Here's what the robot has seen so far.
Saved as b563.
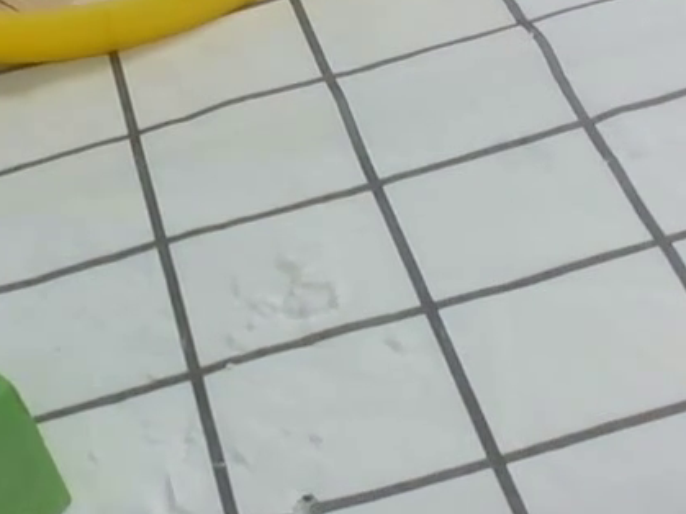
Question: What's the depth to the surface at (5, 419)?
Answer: 24.5 cm.

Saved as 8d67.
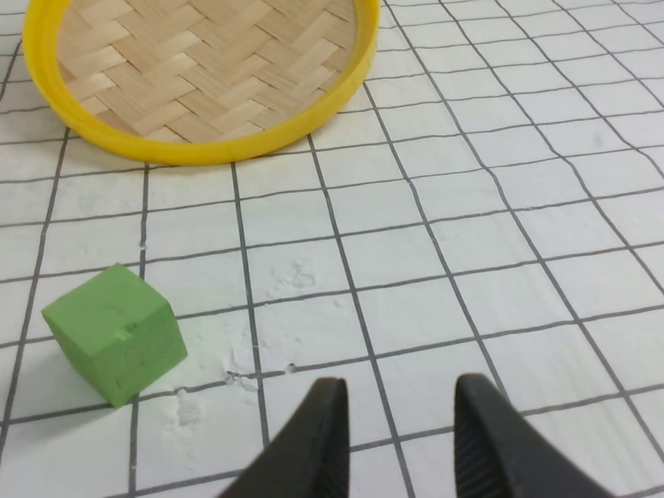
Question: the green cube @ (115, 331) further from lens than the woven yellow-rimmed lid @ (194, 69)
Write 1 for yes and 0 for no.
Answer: 0

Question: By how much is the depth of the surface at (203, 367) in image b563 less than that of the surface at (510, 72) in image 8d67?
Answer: 15.9 cm.

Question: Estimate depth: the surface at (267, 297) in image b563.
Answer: 30.1 cm.

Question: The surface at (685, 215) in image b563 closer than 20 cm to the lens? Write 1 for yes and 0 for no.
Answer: 0

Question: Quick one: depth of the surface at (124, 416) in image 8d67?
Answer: 24.8 cm.

